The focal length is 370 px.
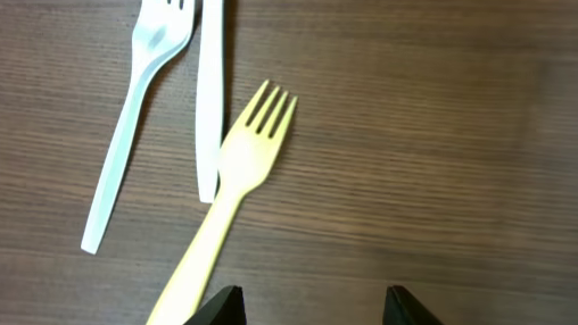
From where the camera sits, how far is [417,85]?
0.174 metres

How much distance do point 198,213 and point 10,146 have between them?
0.353 feet

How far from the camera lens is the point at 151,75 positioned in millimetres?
191

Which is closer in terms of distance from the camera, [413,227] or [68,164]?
[413,227]

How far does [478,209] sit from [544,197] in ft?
0.107

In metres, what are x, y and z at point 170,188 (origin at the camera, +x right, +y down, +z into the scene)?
(-0.062, 0.014, 0.200)

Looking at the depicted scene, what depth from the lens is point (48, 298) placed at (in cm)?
22.1

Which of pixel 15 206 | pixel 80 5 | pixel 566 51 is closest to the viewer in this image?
pixel 566 51

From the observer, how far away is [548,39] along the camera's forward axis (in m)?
0.162

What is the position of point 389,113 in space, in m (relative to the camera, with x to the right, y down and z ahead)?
(0.049, -0.024, 0.178)

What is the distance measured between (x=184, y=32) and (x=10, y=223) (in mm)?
147

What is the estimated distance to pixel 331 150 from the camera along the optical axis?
0.185 meters

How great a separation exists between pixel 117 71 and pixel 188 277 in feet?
0.376

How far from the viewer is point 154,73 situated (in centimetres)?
19.0

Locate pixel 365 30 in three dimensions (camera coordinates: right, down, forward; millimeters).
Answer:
(37, -63, 174)

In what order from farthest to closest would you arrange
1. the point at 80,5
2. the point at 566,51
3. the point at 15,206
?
the point at 15,206, the point at 80,5, the point at 566,51

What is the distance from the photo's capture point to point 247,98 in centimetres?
18.7

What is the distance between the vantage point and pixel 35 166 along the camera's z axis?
209 mm

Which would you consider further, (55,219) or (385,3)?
(55,219)

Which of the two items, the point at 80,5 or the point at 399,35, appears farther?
the point at 80,5

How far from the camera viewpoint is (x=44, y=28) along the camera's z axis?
197 millimetres

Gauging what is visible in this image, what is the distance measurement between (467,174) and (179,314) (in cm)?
17.2

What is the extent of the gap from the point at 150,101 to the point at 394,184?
130 mm
